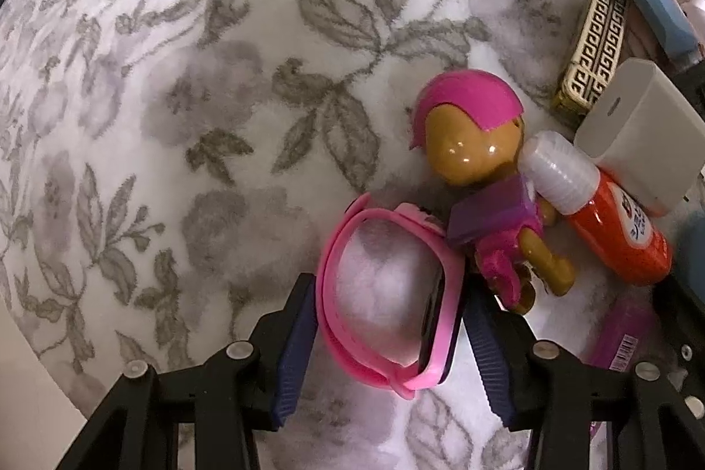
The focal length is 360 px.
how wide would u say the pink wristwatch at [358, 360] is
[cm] The pink wristwatch at [358, 360]: about 5 cm.
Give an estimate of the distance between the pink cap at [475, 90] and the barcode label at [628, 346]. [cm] It's about 11 cm.
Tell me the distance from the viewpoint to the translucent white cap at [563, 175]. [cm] It's roughly 10 cm from the lens.
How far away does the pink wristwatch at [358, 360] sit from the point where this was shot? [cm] 11 cm from the camera.
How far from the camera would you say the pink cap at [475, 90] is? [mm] The depth is 101 mm.
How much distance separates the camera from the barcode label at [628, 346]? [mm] Close to 104 mm.
